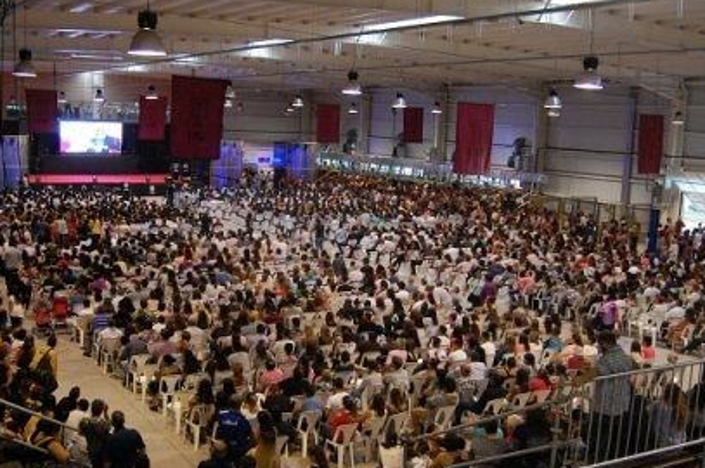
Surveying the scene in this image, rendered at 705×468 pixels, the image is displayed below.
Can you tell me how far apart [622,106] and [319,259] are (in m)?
14.6

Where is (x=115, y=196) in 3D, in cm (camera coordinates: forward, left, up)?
(3508, 968, 152)

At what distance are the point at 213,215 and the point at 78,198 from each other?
6.34 meters

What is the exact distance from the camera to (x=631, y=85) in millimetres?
29997

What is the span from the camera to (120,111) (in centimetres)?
4049

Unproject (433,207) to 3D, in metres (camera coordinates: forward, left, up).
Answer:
(32.05, -2.94, 0.97)

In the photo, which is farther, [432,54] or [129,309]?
[432,54]

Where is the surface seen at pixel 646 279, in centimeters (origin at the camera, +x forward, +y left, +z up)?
(1961, -644, -102)

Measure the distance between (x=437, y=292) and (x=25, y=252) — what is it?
8966 mm

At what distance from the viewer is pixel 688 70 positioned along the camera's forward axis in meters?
25.0

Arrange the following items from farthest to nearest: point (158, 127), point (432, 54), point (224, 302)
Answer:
point (158, 127)
point (432, 54)
point (224, 302)

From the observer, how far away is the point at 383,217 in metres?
29.8

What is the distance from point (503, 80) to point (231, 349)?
23.5 m

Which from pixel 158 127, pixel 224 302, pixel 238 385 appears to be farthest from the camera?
pixel 158 127

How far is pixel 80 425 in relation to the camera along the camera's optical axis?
8.08 m

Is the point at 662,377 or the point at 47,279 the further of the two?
the point at 47,279

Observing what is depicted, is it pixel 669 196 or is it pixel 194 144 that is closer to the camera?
pixel 194 144

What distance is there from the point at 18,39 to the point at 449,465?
1914cm

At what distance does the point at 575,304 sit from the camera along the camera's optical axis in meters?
17.7

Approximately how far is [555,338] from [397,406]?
406cm

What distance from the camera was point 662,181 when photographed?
1106 inches

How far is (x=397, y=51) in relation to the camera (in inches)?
915

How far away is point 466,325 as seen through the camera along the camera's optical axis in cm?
1340
